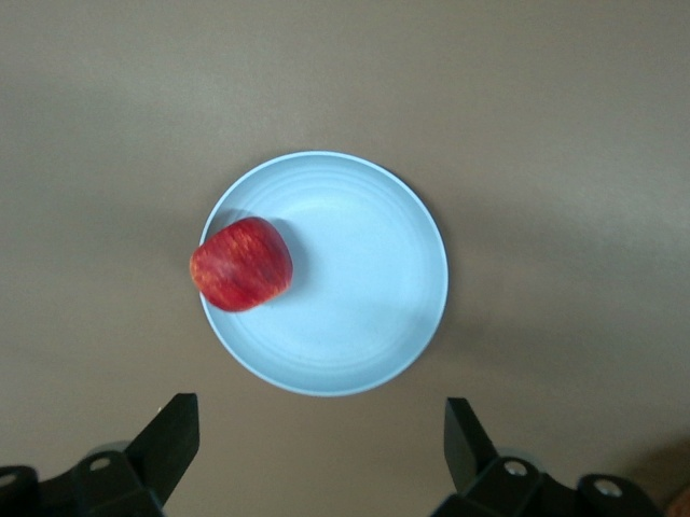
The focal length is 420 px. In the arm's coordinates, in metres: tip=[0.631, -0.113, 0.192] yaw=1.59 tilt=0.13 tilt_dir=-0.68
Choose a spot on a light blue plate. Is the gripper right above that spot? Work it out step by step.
Light blue plate: pixel (358, 315)
Where the gripper would land: (354, 295)
Error right in the picture ~ 0.003 m
Error up in the picture ~ -0.017 m
Picture right, in the arm's axes = (cos(yaw), sin(yaw)) = (cos(1.59), sin(1.59)) = (-0.019, 1.000)
Picture up, in the arm's axes = (-sin(yaw), cos(yaw)) = (-1.000, -0.019)
Move = error right * picture right + error up * picture up = 0.003 * (-0.019, 1.000) + (-0.017) * (-1.000, -0.019) = (0.017, 0.003) m
Target = tip + move = (0.631, -0.113) + (0.017, 0.003) = (0.648, -0.110) m
Distance to move = sqrt(0.017**2 + 0.003**2) = 0.017 m
Lined up (within 0.02 m)? 0.017 < 0.02, so yes
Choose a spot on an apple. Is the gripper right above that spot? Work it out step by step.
Apple: pixel (240, 268)
Where the gripper would land: (354, 295)
Error right in the picture ~ -0.074 m
Error up in the picture ~ 0.036 m
Picture right, in the arm's axes = (cos(yaw), sin(yaw)) = (cos(1.59), sin(1.59)) = (-0.019, 1.000)
Picture up, in the arm's axes = (-sin(yaw), cos(yaw)) = (-1.000, -0.019)
Move = error right * picture right + error up * picture up = -0.074 * (-0.019, 1.000) + 0.036 * (-1.000, -0.019) = (-0.035, -0.075) m
Target = tip + move = (0.631, -0.113) + (-0.035, -0.075) = (0.596, -0.188) m
Distance to move = sqrt((-0.035)**2 + (-0.075)**2) = 0.083 m
Lined up (within 0.02 m)? 0.083 >= 0.02, so no
